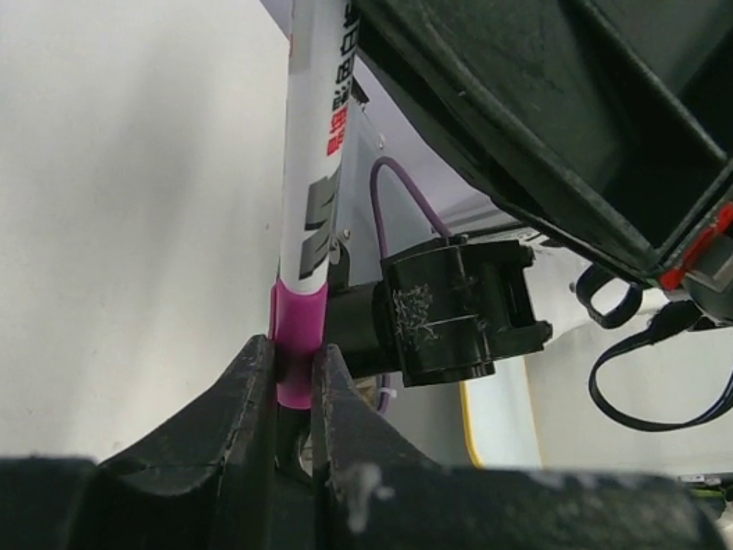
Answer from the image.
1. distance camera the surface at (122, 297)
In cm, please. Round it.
28cm
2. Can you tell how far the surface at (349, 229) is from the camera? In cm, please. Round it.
52cm
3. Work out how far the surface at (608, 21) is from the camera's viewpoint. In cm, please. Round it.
10cm
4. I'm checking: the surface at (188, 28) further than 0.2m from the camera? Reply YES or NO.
YES
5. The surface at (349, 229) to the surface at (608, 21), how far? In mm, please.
426mm
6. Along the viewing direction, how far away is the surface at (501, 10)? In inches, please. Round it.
3in
